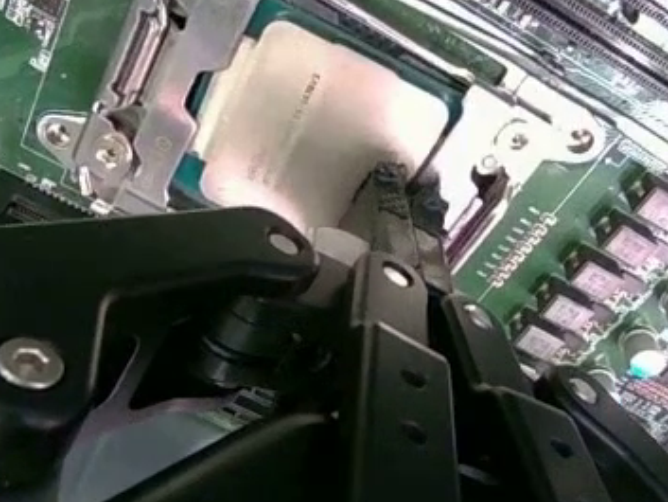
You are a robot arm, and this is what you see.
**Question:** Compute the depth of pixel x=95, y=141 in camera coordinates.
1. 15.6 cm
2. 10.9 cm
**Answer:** 1

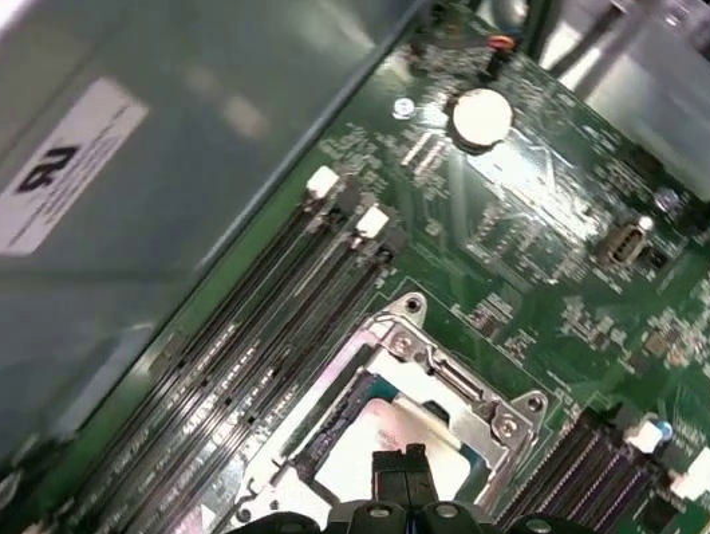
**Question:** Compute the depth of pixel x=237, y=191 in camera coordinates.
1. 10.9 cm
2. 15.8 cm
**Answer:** 2

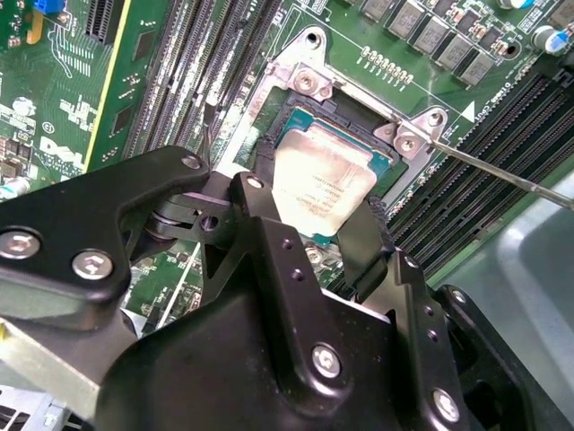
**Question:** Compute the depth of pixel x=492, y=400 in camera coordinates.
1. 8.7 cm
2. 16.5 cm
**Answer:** 1

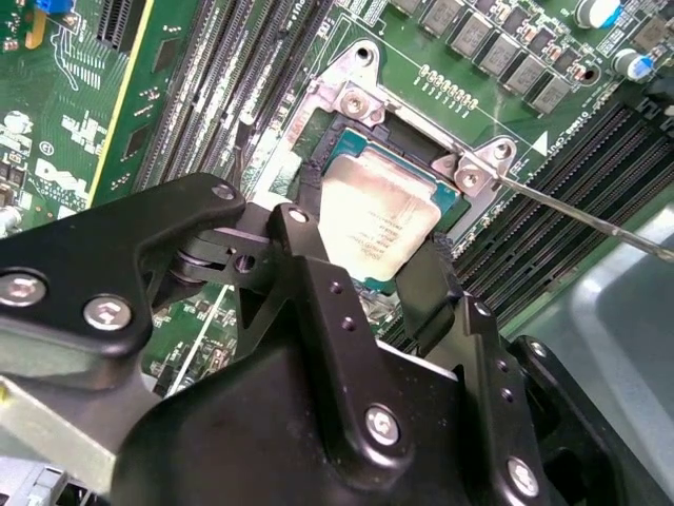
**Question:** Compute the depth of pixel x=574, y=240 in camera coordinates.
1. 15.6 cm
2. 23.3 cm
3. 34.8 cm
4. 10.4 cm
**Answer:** 1

